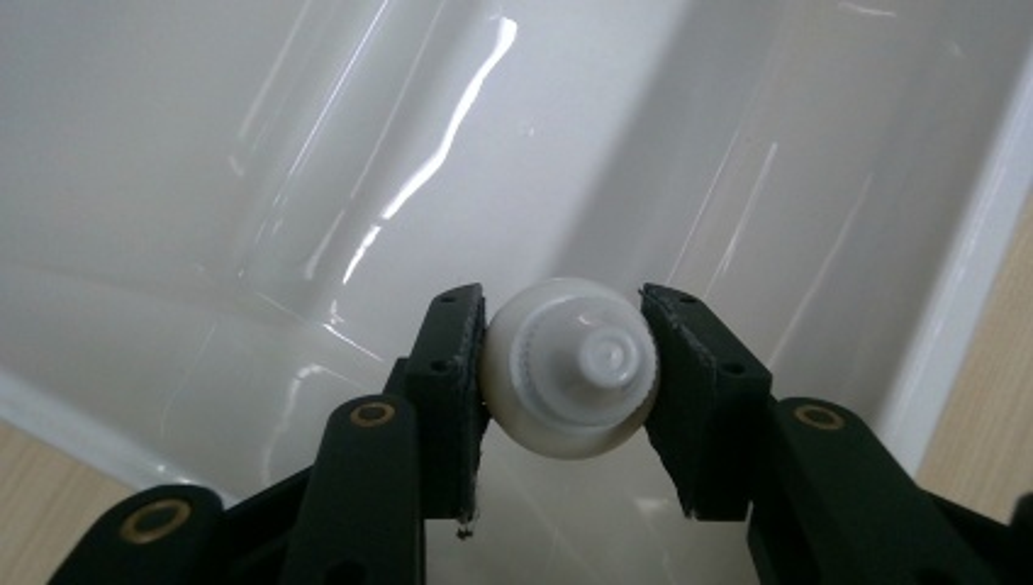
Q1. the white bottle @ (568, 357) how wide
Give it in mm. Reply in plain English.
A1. The white bottle @ (568, 357) is approximately 29 mm in width.

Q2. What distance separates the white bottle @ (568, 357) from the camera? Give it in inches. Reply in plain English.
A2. The range from the camera to the white bottle @ (568, 357) is 3.1 in.

